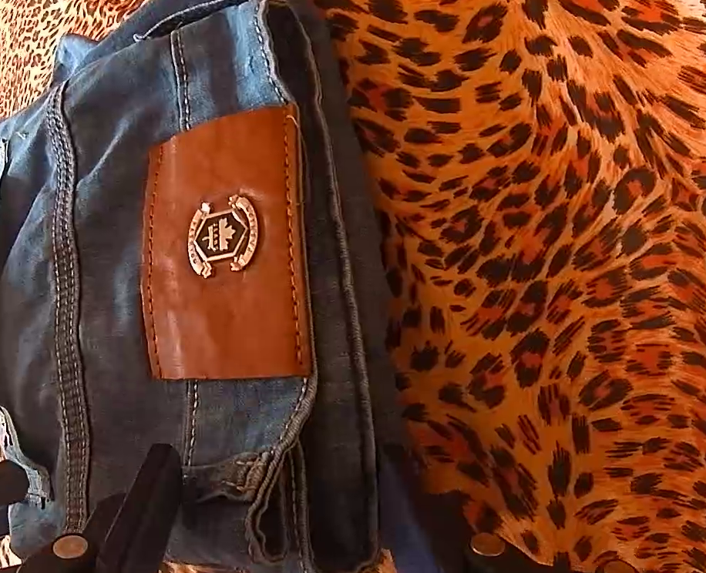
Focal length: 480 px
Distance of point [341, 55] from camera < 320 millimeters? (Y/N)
Y
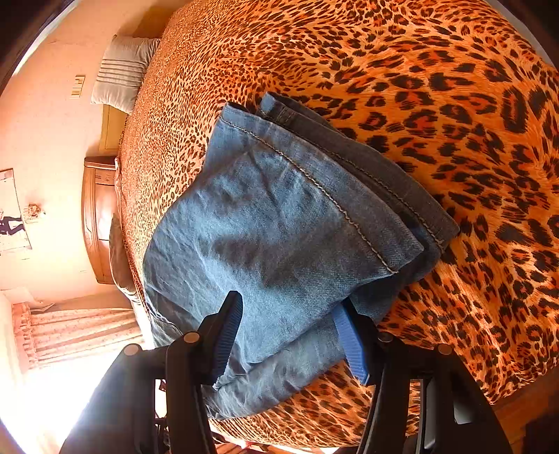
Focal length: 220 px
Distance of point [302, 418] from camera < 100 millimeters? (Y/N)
N
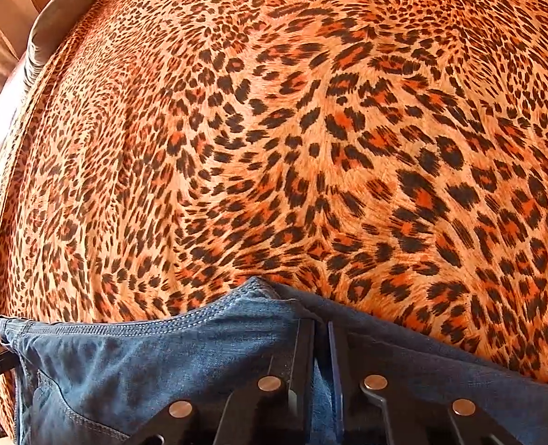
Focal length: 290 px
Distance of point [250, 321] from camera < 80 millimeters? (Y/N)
N
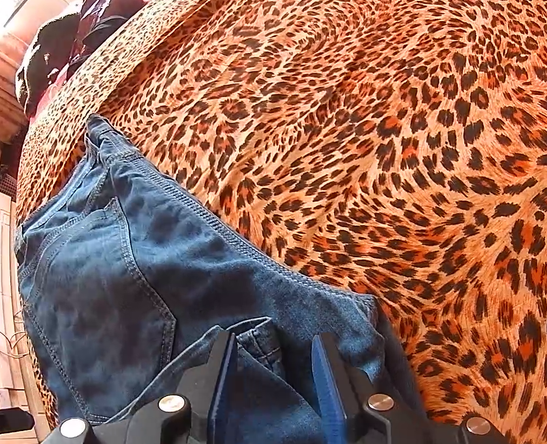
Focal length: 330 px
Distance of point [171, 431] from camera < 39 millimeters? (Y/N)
N
